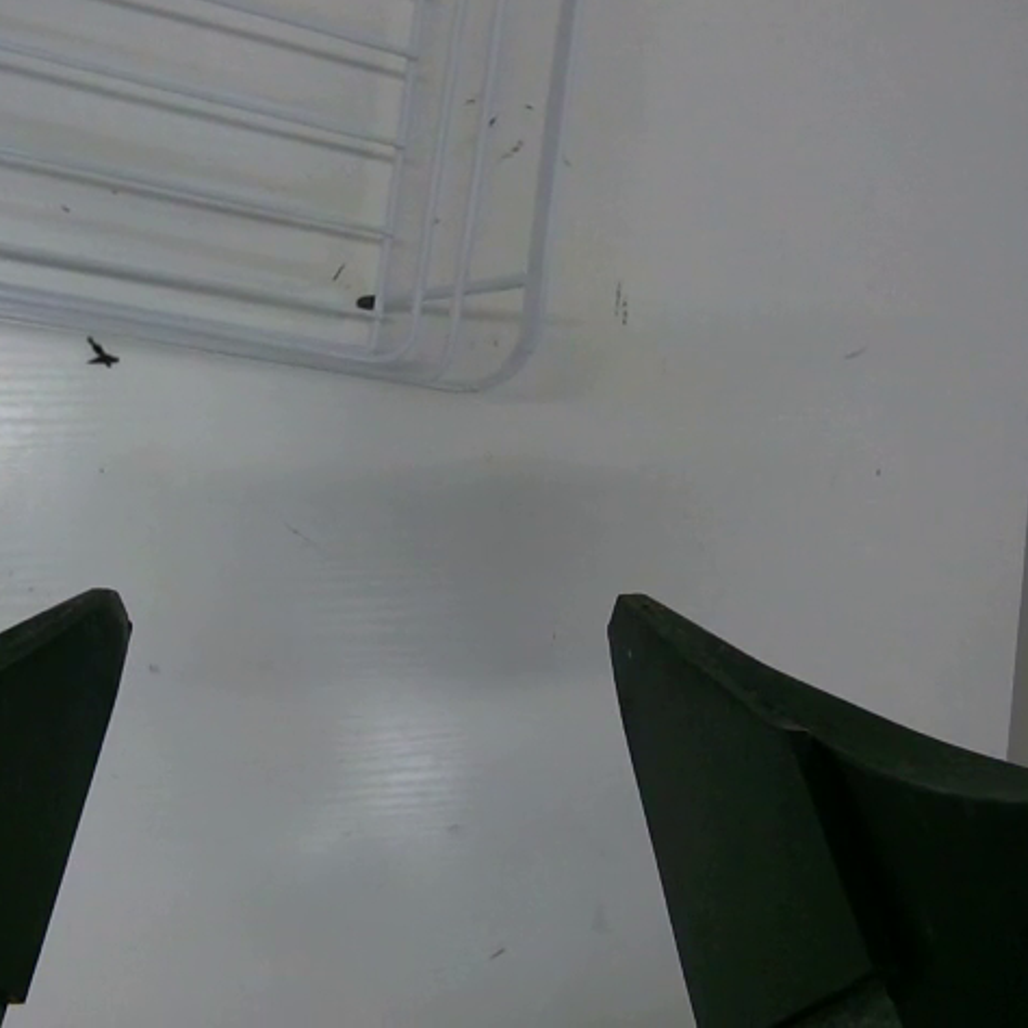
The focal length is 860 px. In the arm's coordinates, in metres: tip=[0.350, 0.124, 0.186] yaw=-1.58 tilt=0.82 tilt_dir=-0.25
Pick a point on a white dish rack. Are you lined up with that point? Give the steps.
White dish rack: pixel (304, 176)
Spot straight below the gripper: (273, 516)
Offset right in the image: about 0.012 m
Offset up in the image: about 0.123 m
Image right, in the arm's axes = (cos(yaw), sin(yaw)) = (cos(-1.58), sin(-1.58)) = (-0.009, -1.000)
Image up, in the arm's axes = (-sin(yaw), cos(yaw)) = (1.000, -0.009)
Move = offset right * image right + offset up * image up = 0.012 * (-0.009, -1.000) + 0.123 * (1.000, -0.009) = (0.123, -0.013) m
New position = tip + move = (0.350, 0.124) + (0.123, -0.013) = (0.473, 0.111) m
Length of the move = sqrt(0.123^2 + (-0.013)^2) = 0.124 m
Lined up (within 0.02 m)? 0.124 >= 0.02, so no
